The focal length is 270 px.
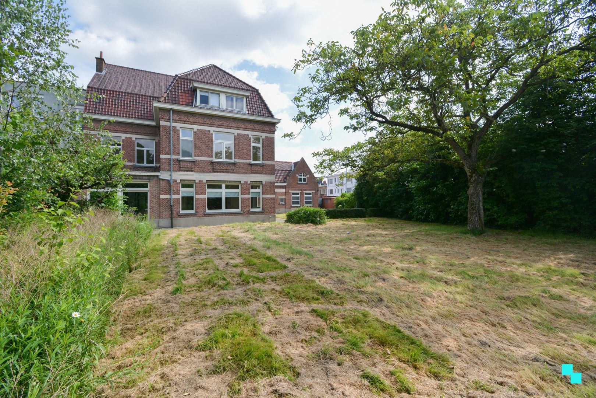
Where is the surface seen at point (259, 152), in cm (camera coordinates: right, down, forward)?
(-248, -297, 1730)

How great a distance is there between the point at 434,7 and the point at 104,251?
986 cm

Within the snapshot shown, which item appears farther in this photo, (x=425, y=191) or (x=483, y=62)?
(x=425, y=191)

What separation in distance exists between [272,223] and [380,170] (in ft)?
22.6

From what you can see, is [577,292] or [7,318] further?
[577,292]

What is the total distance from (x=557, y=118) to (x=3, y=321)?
49.6ft

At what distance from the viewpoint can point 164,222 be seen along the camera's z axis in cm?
1480

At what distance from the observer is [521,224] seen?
472 inches

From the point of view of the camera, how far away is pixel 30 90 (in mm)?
6297

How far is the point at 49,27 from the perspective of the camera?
20.3ft

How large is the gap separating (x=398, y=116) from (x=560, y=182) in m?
6.57

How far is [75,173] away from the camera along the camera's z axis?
6.55 meters

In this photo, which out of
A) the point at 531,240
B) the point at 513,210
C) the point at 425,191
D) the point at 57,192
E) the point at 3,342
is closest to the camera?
the point at 3,342

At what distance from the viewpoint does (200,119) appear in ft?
50.8

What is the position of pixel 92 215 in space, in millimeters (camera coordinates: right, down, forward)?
(-2444, 191, 3201)

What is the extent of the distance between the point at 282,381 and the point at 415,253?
6.23m

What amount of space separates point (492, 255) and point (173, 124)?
15.4 metres

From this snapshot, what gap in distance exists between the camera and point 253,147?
1714cm

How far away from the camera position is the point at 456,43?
8.00 metres

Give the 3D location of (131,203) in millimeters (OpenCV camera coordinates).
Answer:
(-9262, 276, 14914)

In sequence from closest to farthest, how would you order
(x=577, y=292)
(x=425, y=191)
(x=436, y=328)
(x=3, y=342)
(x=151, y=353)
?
(x=3, y=342) < (x=151, y=353) < (x=436, y=328) < (x=577, y=292) < (x=425, y=191)

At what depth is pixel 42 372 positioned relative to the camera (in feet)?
5.81

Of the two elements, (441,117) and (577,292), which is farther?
(441,117)
